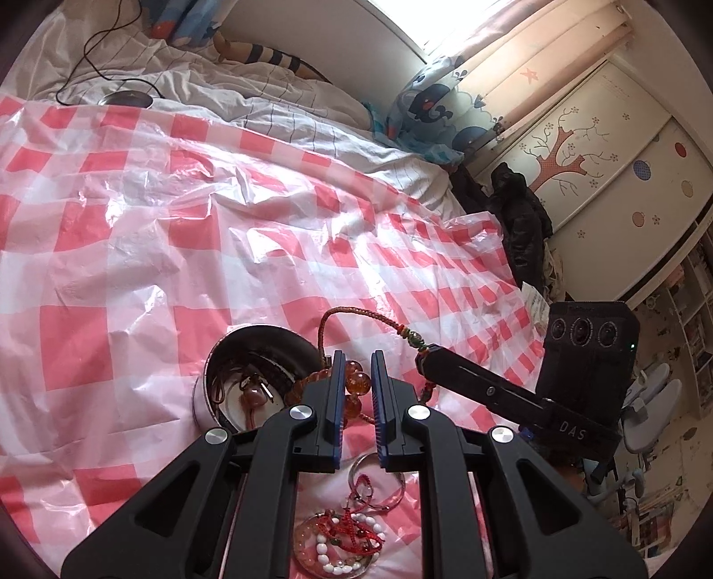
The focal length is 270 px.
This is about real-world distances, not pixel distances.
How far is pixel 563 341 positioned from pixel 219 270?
30.0 centimetres

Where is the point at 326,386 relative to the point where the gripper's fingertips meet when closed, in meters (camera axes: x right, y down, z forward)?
(-0.010, 0.000, -0.036)

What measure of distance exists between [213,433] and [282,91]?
75.5 centimetres

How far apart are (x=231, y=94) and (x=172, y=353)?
0.547 metres

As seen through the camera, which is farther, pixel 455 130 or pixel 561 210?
pixel 561 210

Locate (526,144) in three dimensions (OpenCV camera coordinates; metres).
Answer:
(1.132, -0.957, 1.363)

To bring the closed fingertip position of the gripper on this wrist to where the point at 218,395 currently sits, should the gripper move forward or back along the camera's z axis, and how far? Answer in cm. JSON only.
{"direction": "forward", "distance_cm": 2.9}

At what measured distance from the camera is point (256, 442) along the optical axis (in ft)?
0.206

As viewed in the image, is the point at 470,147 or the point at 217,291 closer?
the point at 217,291

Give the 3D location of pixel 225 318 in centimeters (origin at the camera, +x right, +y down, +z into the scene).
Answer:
(-11.0, 2.4, 21.5)

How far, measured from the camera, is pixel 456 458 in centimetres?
5.8

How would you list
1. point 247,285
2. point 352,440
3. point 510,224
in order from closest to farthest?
point 352,440
point 247,285
point 510,224

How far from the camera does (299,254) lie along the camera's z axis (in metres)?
0.319

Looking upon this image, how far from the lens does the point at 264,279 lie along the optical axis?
267 mm

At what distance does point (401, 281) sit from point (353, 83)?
0.864 m

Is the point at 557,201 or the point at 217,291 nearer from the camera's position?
the point at 217,291

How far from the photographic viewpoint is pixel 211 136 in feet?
1.035

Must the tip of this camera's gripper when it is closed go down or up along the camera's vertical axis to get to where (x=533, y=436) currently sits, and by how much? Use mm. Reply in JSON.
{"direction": "down", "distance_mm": 53}

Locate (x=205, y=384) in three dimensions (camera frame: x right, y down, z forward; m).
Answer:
(-0.085, 0.054, 0.135)

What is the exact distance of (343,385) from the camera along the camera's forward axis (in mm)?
97

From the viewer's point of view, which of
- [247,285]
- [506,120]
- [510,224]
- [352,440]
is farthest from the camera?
[506,120]

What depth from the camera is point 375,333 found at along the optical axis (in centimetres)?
31.2

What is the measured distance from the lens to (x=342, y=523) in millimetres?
159

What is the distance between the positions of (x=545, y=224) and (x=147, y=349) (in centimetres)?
145.5

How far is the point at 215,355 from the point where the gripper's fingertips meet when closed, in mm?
91

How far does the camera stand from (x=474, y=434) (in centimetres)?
7.2

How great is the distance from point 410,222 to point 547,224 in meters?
0.923
